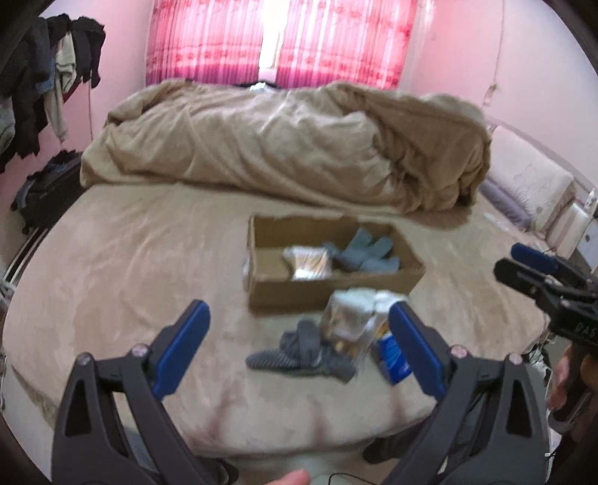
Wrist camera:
closer one (the blue tissue pack, the point at column 222, row 399) ... the point at column 222, row 399
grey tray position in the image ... can't see any grey tray
Euclidean the point at column 185, row 115–the point at column 331, row 327 ... 54.3 centimetres
shallower of the point at column 279, row 284 and the point at column 415, row 276 ... the point at column 279, row 284
depth at the open cardboard box ... 27.2 centimetres
deeper of the point at column 292, row 80 and the dark grey sock at column 299, row 351 ... the point at column 292, row 80
